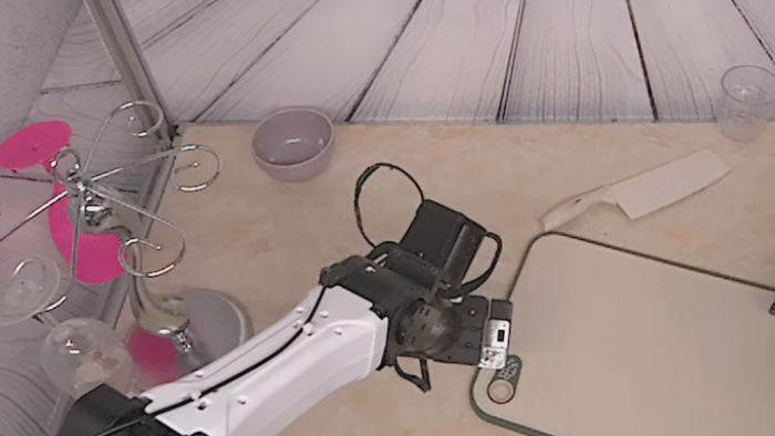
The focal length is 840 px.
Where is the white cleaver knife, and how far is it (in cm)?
(636, 196), 115.1 cm
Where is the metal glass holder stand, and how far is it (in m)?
(103, 187), 0.783 m
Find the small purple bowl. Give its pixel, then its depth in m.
(291, 143), 1.179 m
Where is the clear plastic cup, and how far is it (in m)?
(748, 90), 1.221 m
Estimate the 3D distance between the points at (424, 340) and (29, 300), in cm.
34.7
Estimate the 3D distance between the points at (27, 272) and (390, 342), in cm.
35.1
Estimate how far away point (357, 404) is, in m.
0.949
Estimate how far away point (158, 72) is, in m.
1.202
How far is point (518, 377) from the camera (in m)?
0.964
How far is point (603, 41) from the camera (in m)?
1.165
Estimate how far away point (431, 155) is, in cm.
122.0
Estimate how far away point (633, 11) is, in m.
1.127
